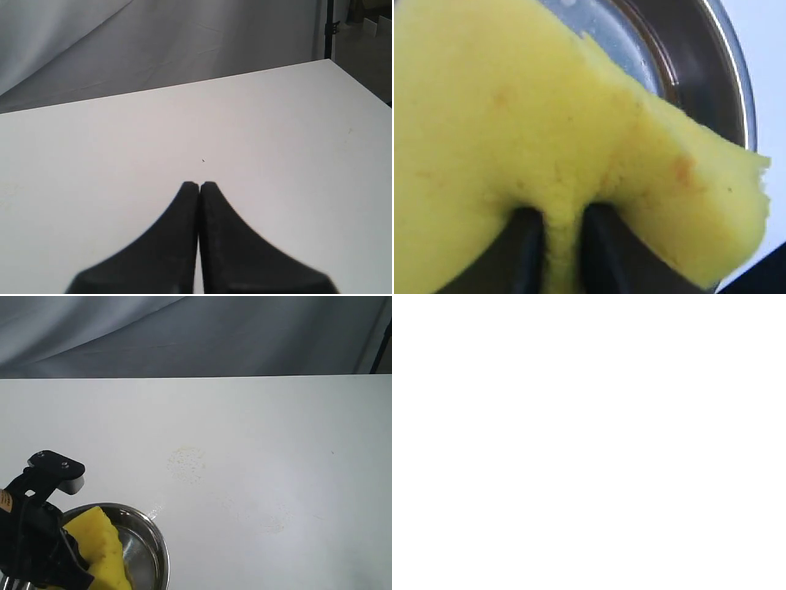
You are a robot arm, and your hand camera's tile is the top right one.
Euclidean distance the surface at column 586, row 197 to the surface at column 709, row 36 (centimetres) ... 10
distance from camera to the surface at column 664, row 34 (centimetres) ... 20
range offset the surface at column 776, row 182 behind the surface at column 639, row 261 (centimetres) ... 16
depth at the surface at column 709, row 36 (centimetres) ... 18
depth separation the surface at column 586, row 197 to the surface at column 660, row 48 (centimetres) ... 9
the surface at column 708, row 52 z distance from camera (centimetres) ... 19
